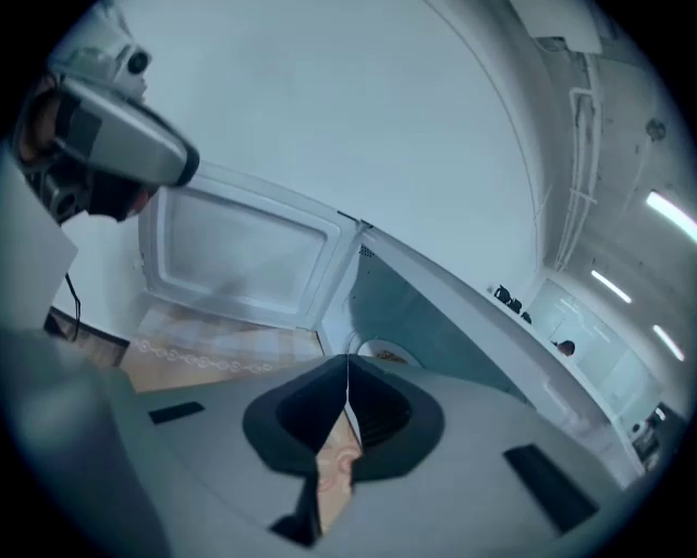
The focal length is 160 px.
* **the surface at (322, 378) camera range (meters):** 0.08
* **distance camera to the surface at (337, 254) (meters):** 0.27
* **the surface at (239, 366) to the surface at (322, 378) straight line (meters):** 0.22
* **the surface at (383, 295) distance from lens (meters):** 0.39
* **which nearer the surface at (488, 282) or the surface at (277, 270):** surface at (277, 270)
* **the surface at (337, 254) ↔ the surface at (277, 270) distance (meters):** 0.10
